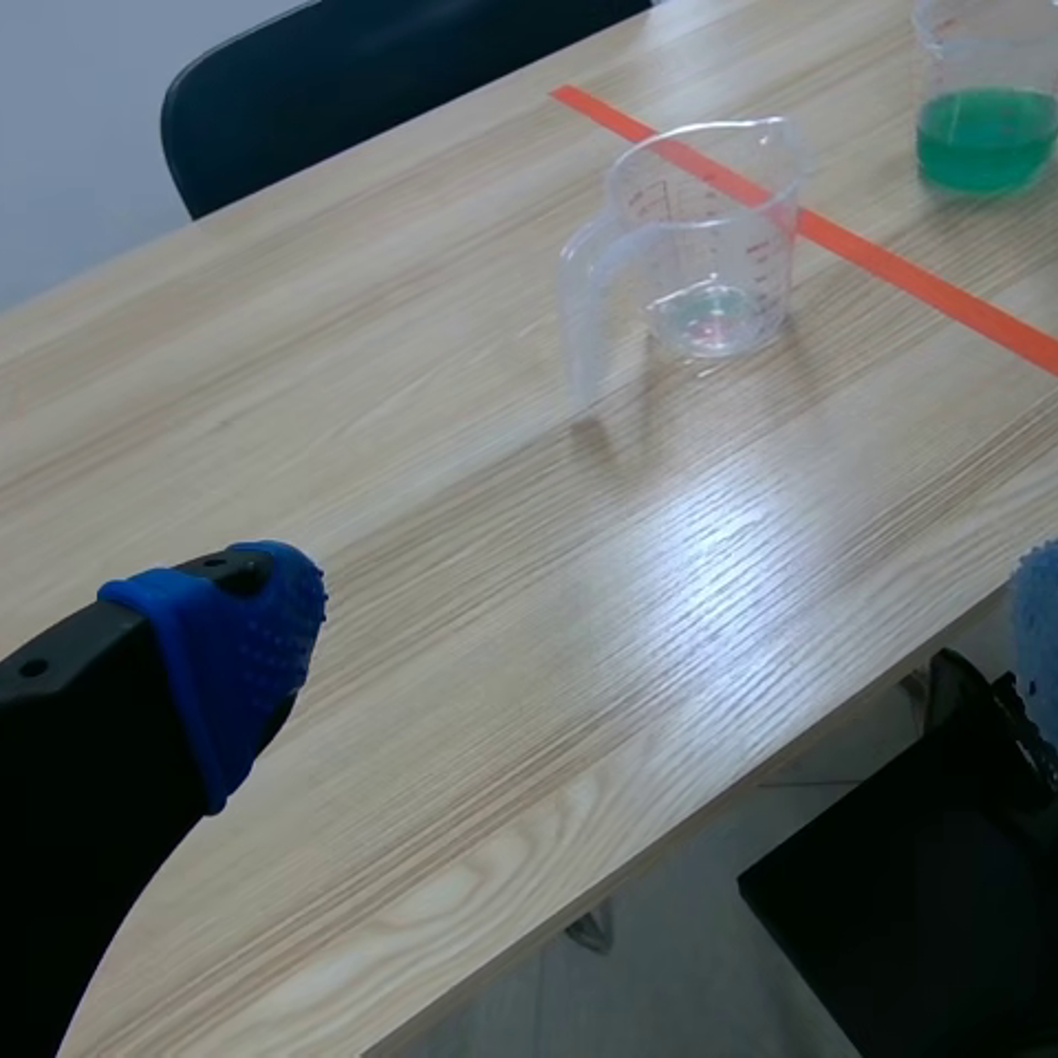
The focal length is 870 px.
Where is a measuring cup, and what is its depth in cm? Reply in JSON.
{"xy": [695, 225], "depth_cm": 36.9}
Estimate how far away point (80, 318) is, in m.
0.59
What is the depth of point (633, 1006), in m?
0.92
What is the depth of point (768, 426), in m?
0.41
